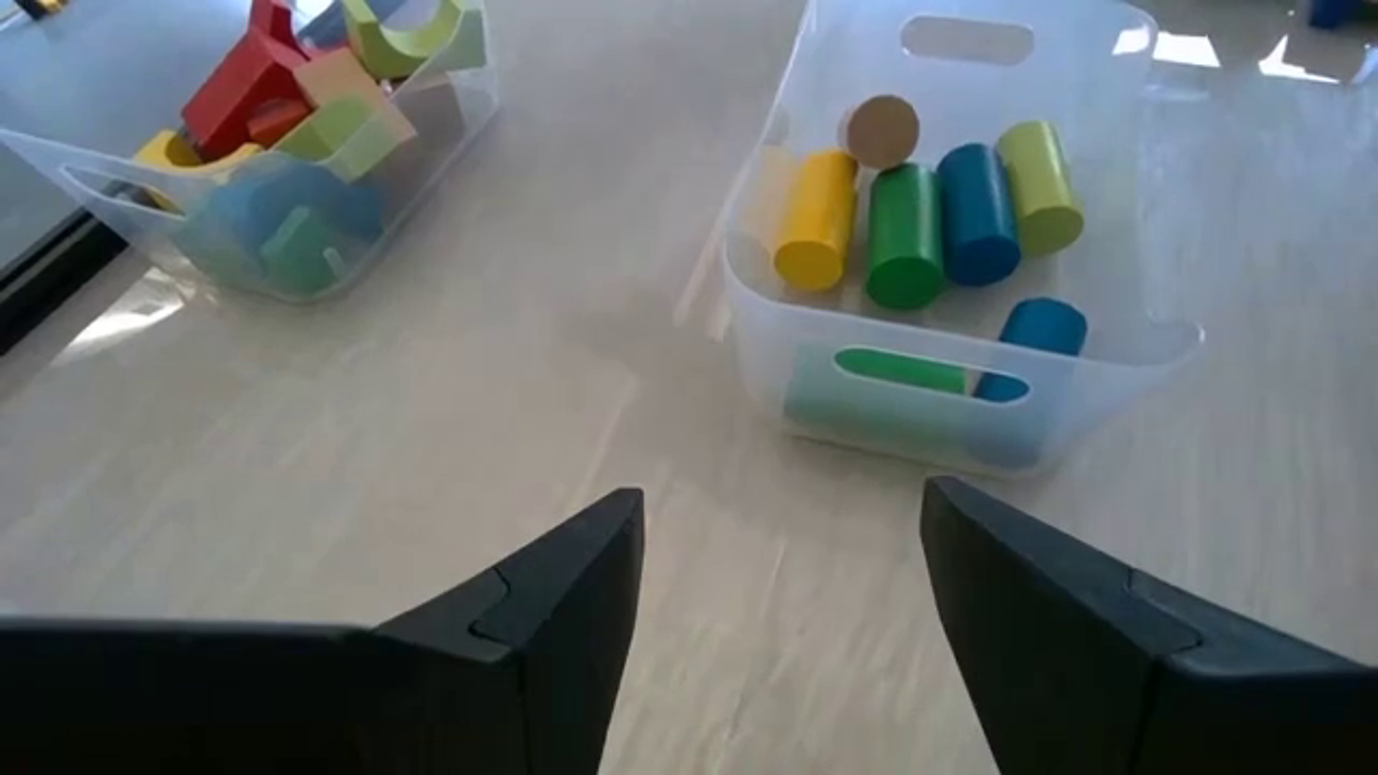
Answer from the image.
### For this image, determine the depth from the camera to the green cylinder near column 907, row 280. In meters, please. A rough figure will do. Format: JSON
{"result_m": 0.28}

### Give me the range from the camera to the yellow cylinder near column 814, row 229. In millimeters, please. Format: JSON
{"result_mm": 286}

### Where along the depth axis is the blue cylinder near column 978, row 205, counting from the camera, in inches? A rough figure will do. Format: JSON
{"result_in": 11}

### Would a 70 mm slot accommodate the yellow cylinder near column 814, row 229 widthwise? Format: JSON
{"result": true}

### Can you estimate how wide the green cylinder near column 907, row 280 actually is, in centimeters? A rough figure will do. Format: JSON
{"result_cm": 3}

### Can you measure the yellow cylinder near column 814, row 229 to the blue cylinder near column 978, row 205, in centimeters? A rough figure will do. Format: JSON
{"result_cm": 7}

